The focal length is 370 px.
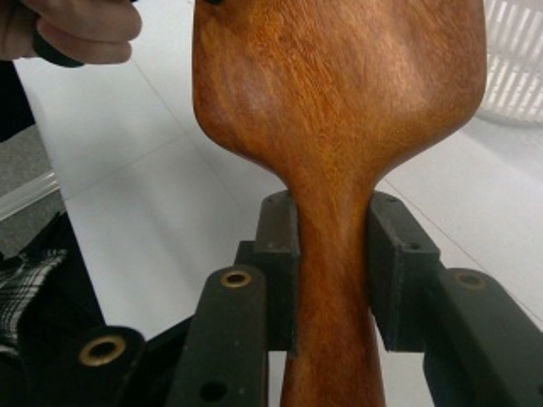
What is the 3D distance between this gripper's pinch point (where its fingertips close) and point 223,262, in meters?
0.141

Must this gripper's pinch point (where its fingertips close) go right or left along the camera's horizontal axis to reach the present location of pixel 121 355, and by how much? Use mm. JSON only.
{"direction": "left", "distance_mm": 39}

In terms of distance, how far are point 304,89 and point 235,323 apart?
0.051 meters

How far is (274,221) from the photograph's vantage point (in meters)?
0.084

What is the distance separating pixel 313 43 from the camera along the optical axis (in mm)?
79

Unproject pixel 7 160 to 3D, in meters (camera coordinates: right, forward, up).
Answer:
(-1.049, 1.530, 0.173)

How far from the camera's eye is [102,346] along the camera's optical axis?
0.061m

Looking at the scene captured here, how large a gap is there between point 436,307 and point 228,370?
0.130ft

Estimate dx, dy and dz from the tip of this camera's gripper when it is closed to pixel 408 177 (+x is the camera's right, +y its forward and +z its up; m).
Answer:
(0.079, 0.138, 0.025)

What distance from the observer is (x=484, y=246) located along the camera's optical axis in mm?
212

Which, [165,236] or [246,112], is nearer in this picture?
[246,112]

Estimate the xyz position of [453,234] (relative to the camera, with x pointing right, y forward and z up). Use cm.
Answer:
(11.3, 22.0, -1.9)

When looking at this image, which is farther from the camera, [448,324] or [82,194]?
[82,194]

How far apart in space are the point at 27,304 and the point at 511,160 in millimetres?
368

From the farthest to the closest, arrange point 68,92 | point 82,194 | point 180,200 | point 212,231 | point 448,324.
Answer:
point 68,92 > point 82,194 > point 180,200 > point 212,231 > point 448,324

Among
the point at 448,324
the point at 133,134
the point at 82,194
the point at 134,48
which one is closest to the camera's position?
the point at 448,324

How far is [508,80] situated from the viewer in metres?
0.233

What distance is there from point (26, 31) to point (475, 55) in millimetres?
203

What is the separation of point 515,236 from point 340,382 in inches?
7.35

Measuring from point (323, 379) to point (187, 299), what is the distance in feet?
0.538

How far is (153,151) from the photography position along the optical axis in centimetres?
30.8

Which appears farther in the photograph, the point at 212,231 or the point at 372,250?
the point at 212,231

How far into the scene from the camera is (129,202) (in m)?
0.283

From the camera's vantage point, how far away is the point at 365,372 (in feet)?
0.271

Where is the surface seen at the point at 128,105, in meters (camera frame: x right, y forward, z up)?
(-0.132, 0.348, 0.090)

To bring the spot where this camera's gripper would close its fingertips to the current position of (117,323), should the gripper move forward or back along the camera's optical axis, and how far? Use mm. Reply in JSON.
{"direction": "forward", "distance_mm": 119}

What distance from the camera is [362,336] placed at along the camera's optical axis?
83mm
